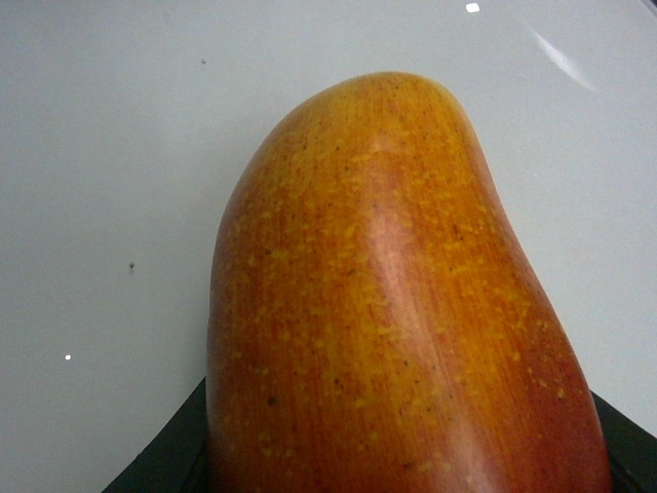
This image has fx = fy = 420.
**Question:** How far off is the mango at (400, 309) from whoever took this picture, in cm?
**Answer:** About 5.5 cm from the camera.

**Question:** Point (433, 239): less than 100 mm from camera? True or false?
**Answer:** true

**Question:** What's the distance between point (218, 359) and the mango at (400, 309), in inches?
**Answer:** Around 1.0 in.

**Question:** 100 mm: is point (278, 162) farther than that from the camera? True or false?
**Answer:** false

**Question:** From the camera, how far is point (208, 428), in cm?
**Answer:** Looks like 6.4 cm.

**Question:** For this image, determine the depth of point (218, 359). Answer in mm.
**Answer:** 57 mm, roughly.

